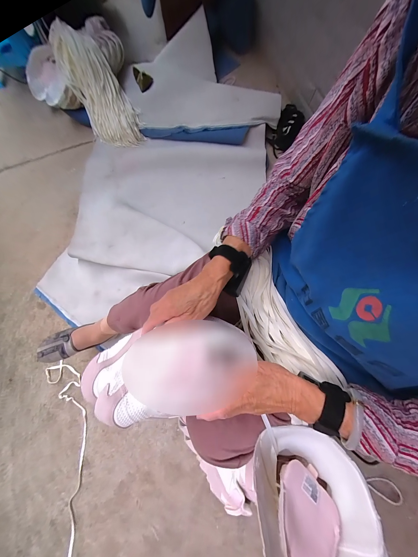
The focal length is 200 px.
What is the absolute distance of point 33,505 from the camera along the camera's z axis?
2.100 ft

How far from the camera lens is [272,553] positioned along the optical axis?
0.688ft

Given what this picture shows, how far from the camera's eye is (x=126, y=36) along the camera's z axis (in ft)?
4.814

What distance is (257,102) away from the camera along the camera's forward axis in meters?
1.050

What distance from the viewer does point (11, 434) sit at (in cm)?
69.1

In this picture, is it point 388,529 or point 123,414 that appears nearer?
point 123,414

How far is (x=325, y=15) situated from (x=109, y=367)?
42.48 inches

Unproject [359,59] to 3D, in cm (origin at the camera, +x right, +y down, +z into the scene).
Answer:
(13.4, -19.5, 18.1)

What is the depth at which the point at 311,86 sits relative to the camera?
83.4 centimetres

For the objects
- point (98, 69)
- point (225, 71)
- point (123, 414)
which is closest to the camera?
point (123, 414)

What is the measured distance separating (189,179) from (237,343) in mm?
814

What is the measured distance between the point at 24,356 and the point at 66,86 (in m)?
1.125

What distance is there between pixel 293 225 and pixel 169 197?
0.748m

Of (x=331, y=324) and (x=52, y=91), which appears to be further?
(x=52, y=91)

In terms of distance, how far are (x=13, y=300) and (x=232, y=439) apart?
0.929 m

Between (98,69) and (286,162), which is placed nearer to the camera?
(286,162)

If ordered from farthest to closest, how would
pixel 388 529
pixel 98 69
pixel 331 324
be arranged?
pixel 98 69
pixel 388 529
pixel 331 324

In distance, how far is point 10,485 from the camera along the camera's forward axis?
0.661m

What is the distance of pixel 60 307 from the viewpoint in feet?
2.544

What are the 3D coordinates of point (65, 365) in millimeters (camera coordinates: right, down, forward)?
(-512, 311, 725)

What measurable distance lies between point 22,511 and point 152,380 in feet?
2.751

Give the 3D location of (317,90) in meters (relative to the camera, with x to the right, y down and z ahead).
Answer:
(0.434, -0.754, 0.817)

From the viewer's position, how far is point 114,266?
0.778 m
